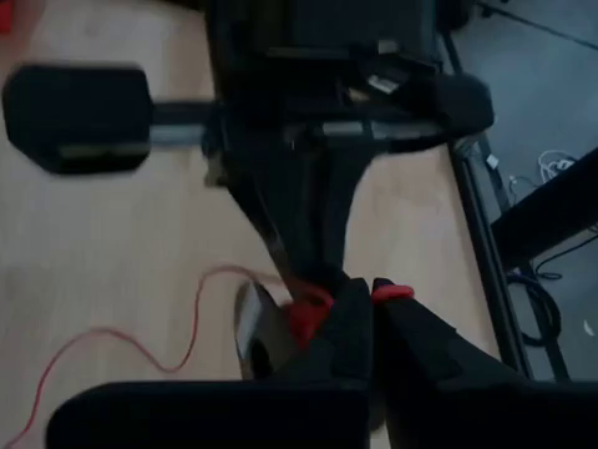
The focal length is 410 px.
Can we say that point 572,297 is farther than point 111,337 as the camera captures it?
Yes

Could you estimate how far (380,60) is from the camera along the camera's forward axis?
0.499 ft

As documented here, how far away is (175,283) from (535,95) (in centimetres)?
254.2

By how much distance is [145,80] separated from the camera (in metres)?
0.142

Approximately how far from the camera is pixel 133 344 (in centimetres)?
33.5

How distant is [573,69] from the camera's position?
257.5 centimetres

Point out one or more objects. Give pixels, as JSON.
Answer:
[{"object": "cord", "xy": [309, 311]}, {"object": "loose strand", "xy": [121, 334]}]

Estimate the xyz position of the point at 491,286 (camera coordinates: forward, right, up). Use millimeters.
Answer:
(457, 227, -73)

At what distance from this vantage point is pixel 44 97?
127 millimetres

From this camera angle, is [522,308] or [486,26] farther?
[486,26]

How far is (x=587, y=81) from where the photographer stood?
8.344 ft

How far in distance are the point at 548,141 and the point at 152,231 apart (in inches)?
90.50

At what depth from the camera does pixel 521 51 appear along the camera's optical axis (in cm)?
246.4

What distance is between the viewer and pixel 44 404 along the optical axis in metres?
0.301

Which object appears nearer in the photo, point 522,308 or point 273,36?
point 273,36

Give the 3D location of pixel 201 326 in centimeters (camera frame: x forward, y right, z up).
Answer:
(35.7, -8.4, -8.8)

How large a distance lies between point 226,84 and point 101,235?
27.1 centimetres

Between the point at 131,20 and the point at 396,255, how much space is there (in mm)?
425
